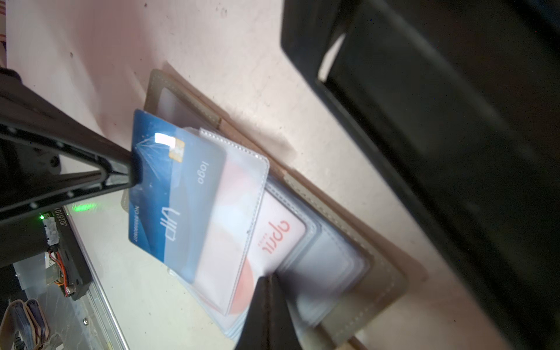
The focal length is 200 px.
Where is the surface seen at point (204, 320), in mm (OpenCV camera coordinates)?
(-47, 98, 140)

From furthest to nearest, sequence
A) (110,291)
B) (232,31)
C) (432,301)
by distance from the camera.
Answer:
1. (110,291)
2. (232,31)
3. (432,301)

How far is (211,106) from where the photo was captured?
10.5cm

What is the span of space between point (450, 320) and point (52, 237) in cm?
39.5

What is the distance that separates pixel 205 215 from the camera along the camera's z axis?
4.00 inches

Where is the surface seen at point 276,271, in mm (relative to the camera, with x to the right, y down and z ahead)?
(3, 42, 90)

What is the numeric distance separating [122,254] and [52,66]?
0.657 feet

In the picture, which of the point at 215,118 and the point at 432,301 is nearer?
the point at 432,301

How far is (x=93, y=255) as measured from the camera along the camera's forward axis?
0.769ft

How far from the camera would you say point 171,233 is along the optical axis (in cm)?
11.4

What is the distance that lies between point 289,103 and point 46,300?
0.618 meters

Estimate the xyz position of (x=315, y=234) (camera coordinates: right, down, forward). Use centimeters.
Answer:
(1.8, 2.3, 8.0)

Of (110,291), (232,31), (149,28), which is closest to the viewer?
(232,31)

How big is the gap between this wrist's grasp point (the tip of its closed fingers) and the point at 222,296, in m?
0.031

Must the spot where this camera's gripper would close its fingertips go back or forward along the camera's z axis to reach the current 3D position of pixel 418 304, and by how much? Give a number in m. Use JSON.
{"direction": "back", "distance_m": 0.023}

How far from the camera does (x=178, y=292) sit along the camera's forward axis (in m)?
0.152

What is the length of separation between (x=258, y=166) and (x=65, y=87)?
247 mm

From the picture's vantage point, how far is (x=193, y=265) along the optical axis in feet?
0.369

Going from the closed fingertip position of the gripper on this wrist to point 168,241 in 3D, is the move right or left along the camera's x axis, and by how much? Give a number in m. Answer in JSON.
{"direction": "left", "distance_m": 0.060}

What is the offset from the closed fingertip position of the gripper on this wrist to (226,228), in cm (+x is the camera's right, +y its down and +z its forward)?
(-2.1, -2.6, 0.3)

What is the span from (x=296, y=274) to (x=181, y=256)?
0.228 ft

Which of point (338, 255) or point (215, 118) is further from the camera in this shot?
point (215, 118)

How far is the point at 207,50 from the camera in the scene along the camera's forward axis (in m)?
0.100

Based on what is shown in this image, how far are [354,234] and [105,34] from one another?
0.209 meters

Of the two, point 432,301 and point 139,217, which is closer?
point 432,301

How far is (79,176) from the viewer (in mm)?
109

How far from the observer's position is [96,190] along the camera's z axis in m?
0.107
